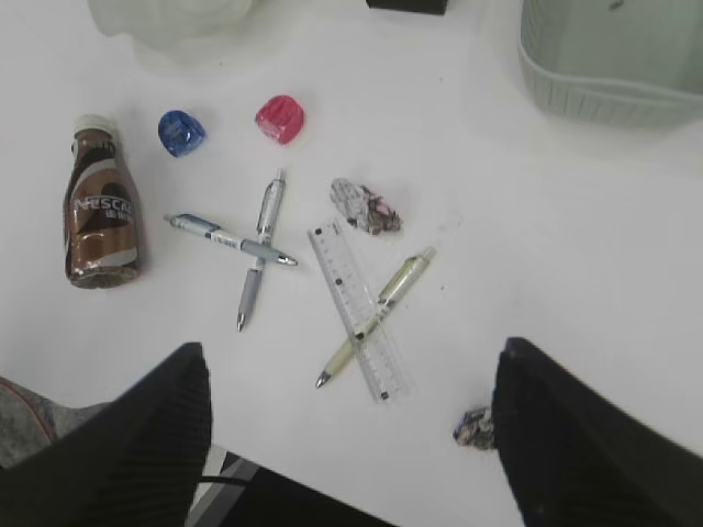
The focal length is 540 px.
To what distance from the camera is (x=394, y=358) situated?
43.3 cm

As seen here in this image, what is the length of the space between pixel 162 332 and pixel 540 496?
1.483ft

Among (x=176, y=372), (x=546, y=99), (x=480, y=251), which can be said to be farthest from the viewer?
(x=480, y=251)

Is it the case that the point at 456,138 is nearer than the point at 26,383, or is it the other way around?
the point at 456,138

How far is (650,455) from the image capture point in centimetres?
7.4

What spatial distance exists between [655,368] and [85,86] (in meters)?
0.585

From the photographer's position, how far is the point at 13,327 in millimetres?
541

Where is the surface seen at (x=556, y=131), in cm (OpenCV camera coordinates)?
(16.2, -8.9, 43.2)

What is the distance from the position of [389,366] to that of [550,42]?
0.963 ft

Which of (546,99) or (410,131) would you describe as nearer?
(546,99)

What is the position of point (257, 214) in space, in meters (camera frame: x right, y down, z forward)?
(-0.087, -0.025, 0.489)

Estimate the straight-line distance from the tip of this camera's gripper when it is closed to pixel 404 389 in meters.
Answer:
0.323

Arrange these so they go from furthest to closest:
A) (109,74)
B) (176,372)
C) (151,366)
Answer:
1. (109,74)
2. (151,366)
3. (176,372)

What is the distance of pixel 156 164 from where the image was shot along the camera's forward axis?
52.8 cm

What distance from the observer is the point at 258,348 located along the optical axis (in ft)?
1.532

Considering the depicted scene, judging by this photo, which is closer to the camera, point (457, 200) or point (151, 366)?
point (457, 200)

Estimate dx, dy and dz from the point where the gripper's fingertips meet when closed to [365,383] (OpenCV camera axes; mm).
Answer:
(11, 89, 316)

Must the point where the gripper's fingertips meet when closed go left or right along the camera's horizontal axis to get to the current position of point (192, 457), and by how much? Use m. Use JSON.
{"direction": "left", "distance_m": 0.030}

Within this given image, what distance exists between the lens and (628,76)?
1.385ft

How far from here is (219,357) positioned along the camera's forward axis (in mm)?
476

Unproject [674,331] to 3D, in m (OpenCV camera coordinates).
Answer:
(0.227, 0.063, 0.384)

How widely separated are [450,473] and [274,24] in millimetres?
428

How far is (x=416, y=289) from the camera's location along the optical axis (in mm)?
439

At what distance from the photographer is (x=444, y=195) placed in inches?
17.60

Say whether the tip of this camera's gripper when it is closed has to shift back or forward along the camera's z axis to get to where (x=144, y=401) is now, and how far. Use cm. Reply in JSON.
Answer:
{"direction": "back", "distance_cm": 3.1}

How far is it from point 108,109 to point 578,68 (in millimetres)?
448

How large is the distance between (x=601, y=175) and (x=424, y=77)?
167mm
